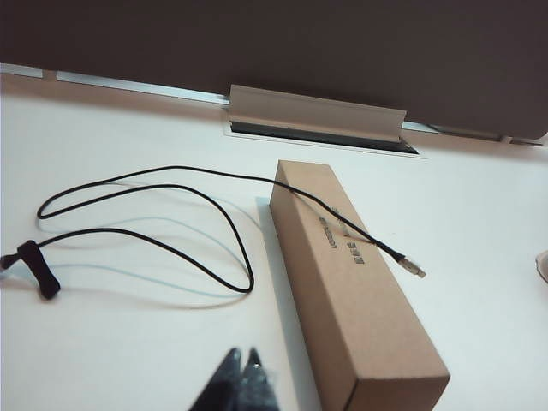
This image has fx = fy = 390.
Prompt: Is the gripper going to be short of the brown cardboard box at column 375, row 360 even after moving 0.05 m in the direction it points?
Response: yes

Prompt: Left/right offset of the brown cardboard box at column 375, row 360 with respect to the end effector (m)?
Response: 0.068 m to the right

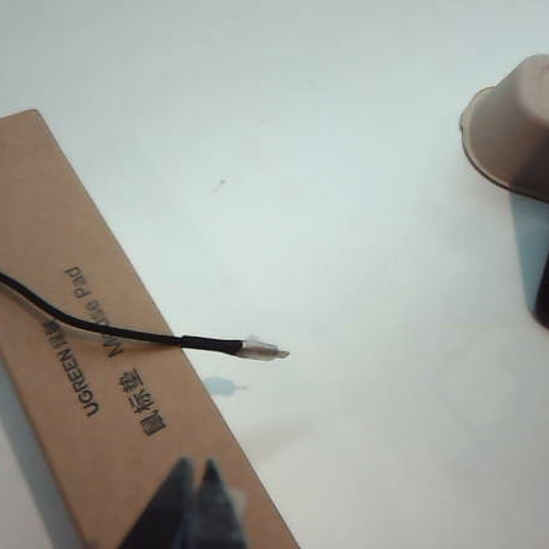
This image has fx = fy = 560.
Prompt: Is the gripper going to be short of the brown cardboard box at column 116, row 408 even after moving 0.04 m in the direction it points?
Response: yes

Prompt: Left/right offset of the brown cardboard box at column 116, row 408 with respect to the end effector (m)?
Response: 0.046 m to the left

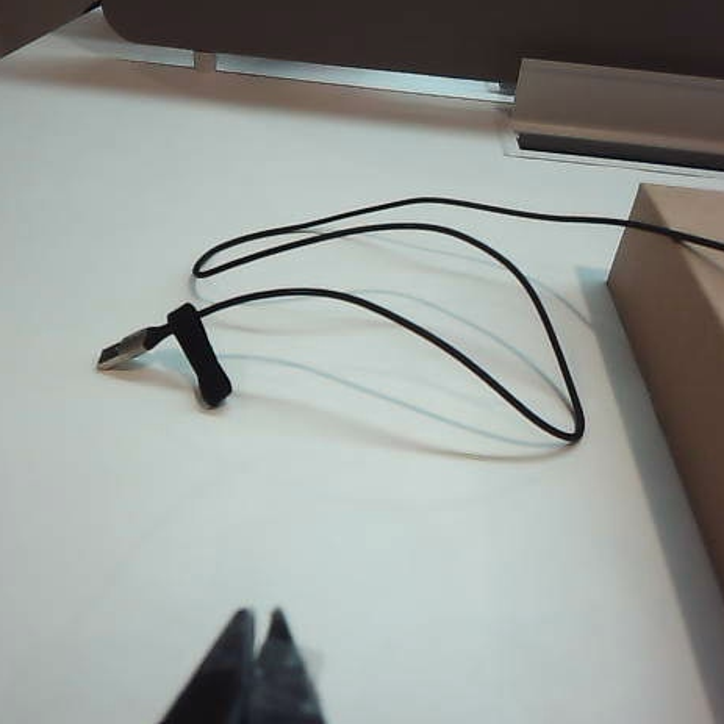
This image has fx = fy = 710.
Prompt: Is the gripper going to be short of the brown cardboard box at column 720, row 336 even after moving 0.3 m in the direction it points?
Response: no

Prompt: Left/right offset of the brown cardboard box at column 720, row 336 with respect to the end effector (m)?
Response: 0.166 m to the right

